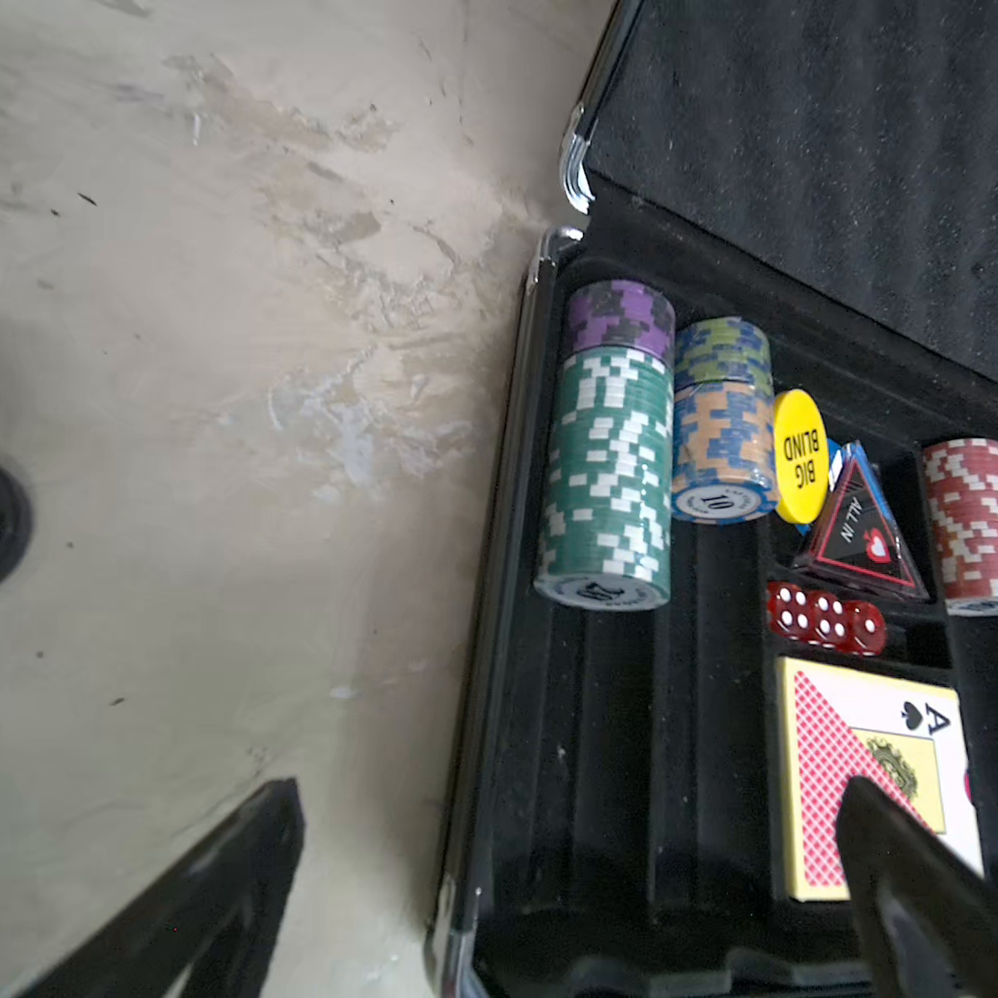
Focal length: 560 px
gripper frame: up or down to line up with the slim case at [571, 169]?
It's up.

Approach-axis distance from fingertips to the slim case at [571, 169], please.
6.0 inches or so.

